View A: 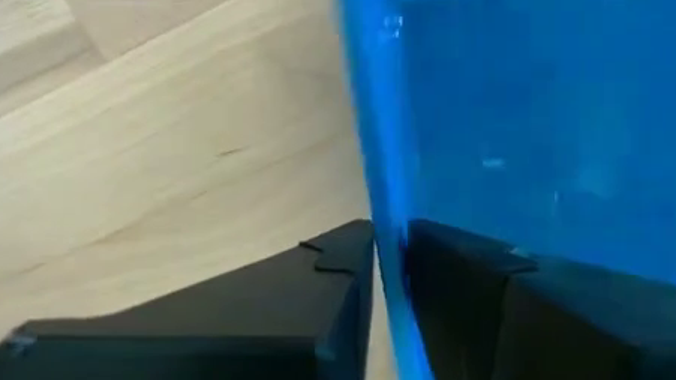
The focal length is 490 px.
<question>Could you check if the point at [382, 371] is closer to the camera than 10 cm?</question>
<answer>No.</answer>
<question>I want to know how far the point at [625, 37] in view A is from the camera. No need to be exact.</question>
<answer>Roughly 12 cm.</answer>
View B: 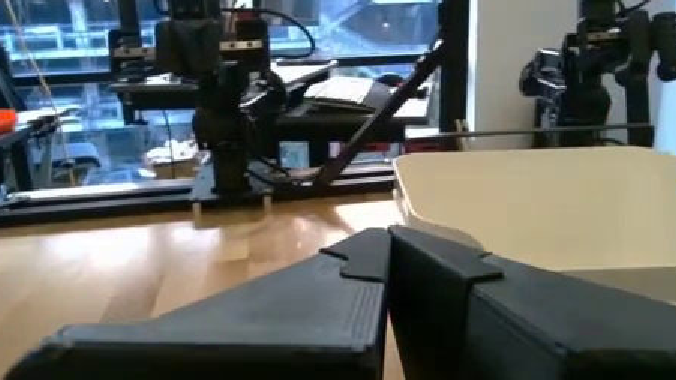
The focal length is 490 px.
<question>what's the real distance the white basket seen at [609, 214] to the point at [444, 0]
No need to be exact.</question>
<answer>Roughly 45 cm.</answer>
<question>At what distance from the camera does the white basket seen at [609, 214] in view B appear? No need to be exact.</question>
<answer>Roughly 37 cm.</answer>
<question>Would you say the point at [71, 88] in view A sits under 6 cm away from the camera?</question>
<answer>No.</answer>
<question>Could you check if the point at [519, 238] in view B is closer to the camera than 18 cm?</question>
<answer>No.</answer>
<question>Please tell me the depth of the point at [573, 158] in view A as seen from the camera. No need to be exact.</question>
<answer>Roughly 14 cm.</answer>
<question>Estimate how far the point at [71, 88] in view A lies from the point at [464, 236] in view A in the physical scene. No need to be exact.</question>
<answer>Roughly 12 cm.</answer>
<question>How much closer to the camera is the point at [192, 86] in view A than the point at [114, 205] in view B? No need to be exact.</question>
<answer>60 cm.</answer>
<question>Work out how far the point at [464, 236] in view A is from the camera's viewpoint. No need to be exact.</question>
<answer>Roughly 9 cm.</answer>
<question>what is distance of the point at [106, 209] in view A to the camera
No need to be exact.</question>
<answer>Roughly 15 cm.</answer>
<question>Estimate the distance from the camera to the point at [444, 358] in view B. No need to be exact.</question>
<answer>Roughly 7 cm.</answer>
